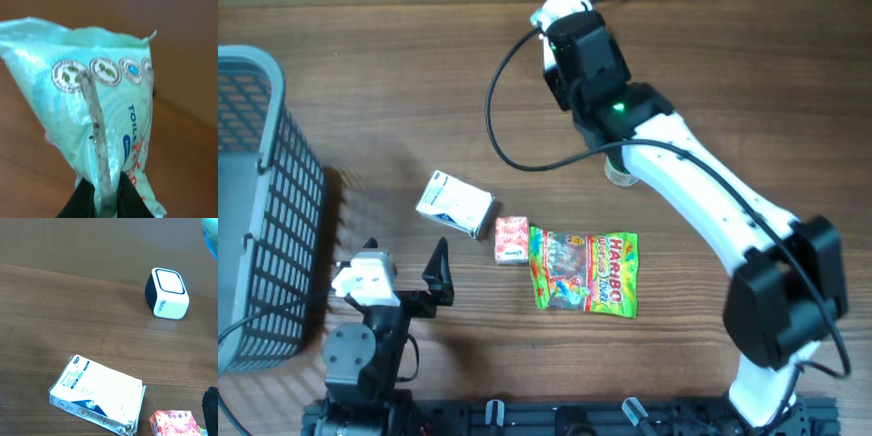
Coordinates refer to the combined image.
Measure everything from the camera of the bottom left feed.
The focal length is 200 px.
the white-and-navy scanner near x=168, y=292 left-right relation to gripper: Right.
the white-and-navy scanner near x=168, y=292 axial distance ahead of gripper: 40.2 cm.
